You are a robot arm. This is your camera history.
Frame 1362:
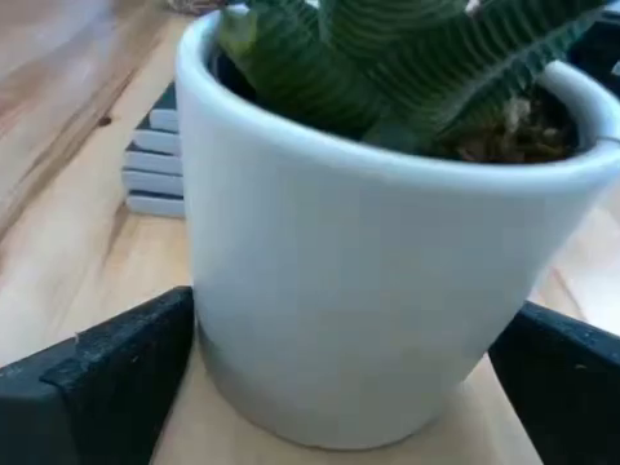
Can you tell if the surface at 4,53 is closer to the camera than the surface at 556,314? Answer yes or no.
No
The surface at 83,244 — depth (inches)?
Approximately 4.6 inches
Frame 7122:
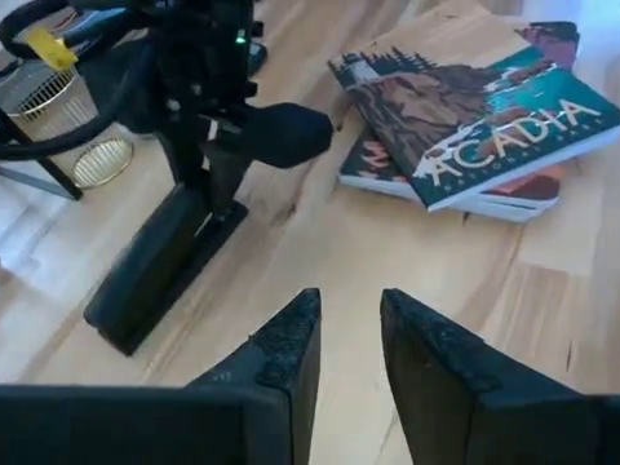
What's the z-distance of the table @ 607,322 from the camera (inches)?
Approximately 10.2 inches
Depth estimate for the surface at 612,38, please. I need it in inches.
Approximately 16.0 inches
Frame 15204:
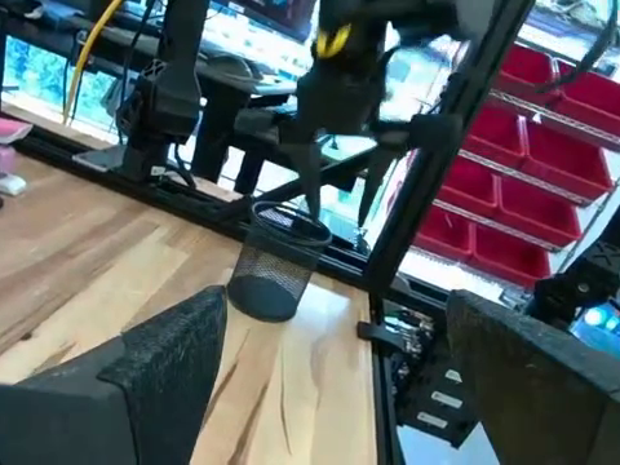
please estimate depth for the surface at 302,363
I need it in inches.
Approximately 15.5 inches
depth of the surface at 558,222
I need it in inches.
Approximately 92.4 inches
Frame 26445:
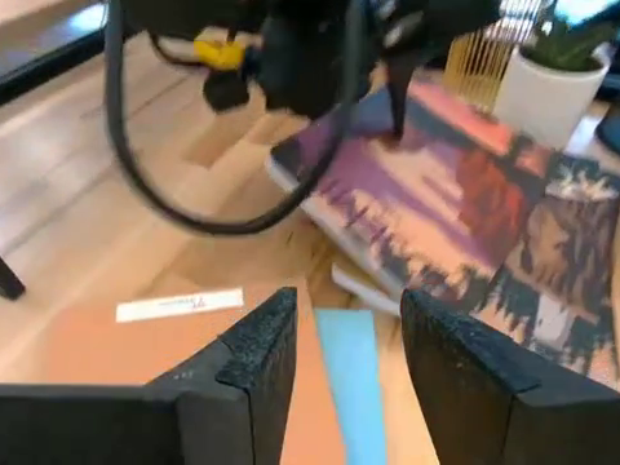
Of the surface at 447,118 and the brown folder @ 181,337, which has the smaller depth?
The brown folder @ 181,337
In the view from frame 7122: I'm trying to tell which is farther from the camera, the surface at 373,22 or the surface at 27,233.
The surface at 373,22
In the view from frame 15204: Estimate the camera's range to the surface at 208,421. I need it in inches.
Approximately 11.7 inches
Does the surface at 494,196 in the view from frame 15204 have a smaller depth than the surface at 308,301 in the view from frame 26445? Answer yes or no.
No
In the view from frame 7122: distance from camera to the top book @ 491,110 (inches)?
Approximately 13.1 inches
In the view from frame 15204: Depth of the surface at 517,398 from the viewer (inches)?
Approximately 2.9 inches
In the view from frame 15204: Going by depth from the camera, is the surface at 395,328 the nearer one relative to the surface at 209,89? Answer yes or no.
Yes
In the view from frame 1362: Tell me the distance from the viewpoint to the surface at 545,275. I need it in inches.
Approximately 5.2 inches
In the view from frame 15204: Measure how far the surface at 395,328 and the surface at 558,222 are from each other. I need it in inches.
Approximately 86.3 inches
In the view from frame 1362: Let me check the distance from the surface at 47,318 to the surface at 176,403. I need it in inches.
Approximately 1.5 inches
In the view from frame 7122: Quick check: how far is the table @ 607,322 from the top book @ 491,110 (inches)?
Approximately 6.8 inches
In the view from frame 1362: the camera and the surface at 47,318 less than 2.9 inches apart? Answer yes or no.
No
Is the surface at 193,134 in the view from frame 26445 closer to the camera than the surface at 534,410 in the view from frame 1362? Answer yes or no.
No
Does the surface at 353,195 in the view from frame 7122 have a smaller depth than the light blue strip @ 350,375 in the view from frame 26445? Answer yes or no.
No
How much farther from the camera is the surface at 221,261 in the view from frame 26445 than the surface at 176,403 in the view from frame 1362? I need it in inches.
8.2 inches
